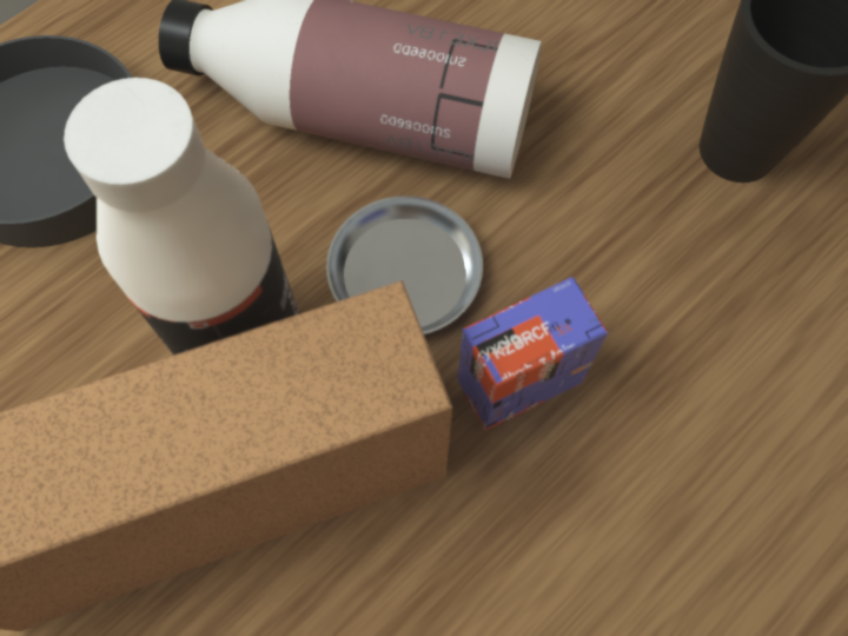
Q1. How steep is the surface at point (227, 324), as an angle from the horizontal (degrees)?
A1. 90°

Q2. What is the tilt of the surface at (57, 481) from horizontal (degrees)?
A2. 0°

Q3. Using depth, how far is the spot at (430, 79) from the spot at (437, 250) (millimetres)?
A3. 69 mm

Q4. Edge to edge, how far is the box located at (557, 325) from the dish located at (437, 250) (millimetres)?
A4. 19 mm

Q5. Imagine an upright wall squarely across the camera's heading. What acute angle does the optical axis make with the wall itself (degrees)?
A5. 23°

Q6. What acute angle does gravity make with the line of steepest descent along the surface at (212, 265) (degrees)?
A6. 19°

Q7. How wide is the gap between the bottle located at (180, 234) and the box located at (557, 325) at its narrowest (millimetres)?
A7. 60 mm

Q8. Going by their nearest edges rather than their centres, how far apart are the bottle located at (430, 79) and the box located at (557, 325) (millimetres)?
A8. 63 mm

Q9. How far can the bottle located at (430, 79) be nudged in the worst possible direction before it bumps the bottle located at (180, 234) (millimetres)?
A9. 70 mm

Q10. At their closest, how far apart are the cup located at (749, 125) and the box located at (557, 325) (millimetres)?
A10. 100 mm

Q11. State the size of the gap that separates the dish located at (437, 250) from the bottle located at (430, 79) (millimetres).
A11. 16 mm

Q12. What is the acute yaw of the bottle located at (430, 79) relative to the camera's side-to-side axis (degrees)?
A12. 15°

